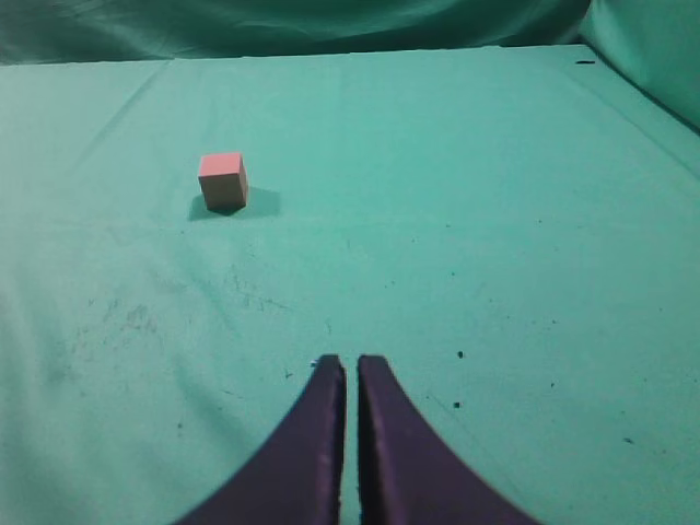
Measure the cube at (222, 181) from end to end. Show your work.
Actual size ~ 4.3 cm
Endpoints: (220, 154), (226, 210)
Size in pixels = sqrt((226 - 220)**2 + (210 - 154)**2) = 56 px
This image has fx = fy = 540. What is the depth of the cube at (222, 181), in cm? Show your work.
Distance = focal length * actual size / size in pixels = 540 * 4.3 / 56 = 41.5 cm
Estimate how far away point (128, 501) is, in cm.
23.4
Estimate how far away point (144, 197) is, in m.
0.433
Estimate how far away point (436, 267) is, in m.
0.341
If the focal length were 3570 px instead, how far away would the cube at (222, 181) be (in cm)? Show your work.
Distance = focal length * actual size / size in pixels = 3570 * 4.3 / 56 = 274.1 cm
